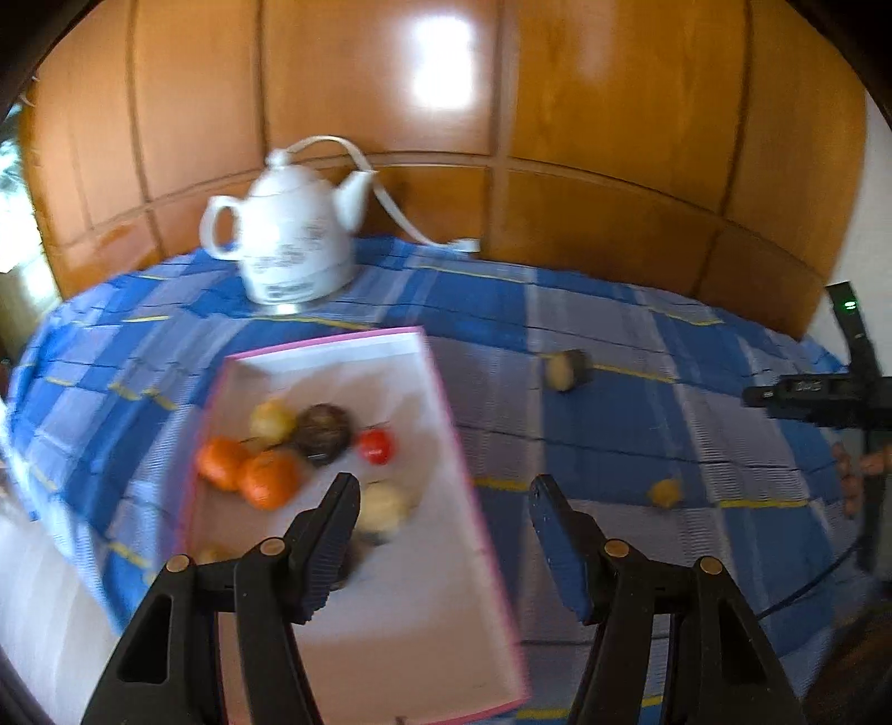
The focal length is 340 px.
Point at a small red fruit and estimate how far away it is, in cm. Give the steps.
Location: (374, 445)
Opposite edges: (355, 446), (394, 446)
Apparent size = 394 - 355 = 39 px
Physical size ≈ 2.7 cm
Depth = focal length * physical size / apparent size = 340 * 2.7 / 39 = 23.5 cm
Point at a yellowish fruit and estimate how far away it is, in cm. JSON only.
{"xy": [271, 423], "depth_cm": 22.9}
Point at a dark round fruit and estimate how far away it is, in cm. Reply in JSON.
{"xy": [324, 433], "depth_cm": 23.0}
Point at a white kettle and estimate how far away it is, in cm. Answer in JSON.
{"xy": [296, 246], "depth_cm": 33.8}
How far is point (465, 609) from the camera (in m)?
0.169
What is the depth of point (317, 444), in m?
0.226
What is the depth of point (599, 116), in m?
0.328
